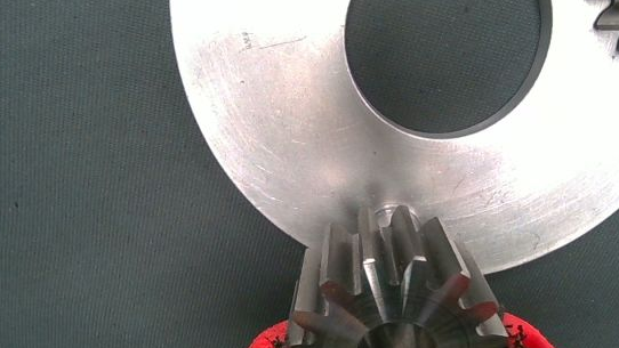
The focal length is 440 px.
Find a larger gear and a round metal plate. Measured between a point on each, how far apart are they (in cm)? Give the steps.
Larger gear: pixel (396, 324), depth ~ 8.3 cm
Round metal plate: pixel (519, 186), depth ~ 12.1 cm
Offset in the image plane ~ 4.7 cm
Depth offset = 12.1 - 8.3 = 3.8 cm
Distance = sqrt(offset in the image plane**2 + depth offset**2) = sqrt(4.7**2 + 3.8**2) = 6.0 cm
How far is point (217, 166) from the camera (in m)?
0.13
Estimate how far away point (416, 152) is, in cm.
11.8
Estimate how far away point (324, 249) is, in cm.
8.7
